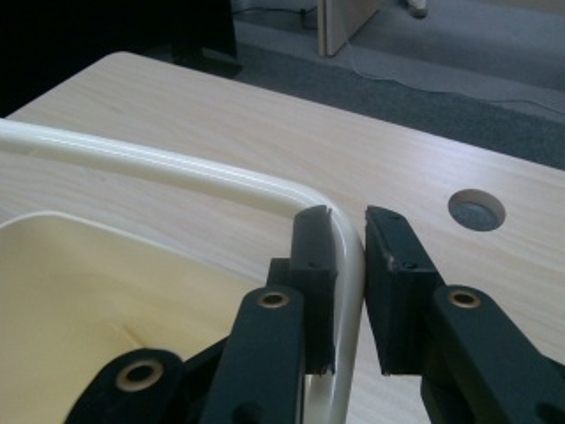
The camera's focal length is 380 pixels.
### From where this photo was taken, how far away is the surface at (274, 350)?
The camera is 57 mm from the surface at (274, 350).

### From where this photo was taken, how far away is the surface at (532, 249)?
The camera is 300 mm from the surface at (532, 249).

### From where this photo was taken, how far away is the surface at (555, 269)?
The camera is 287 mm from the surface at (555, 269).

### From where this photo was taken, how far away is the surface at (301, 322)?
The camera is 64 mm from the surface at (301, 322).

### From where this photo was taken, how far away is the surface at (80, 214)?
The camera is 380 mm from the surface at (80, 214).

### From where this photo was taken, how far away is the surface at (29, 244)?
The camera is 171 mm from the surface at (29, 244).

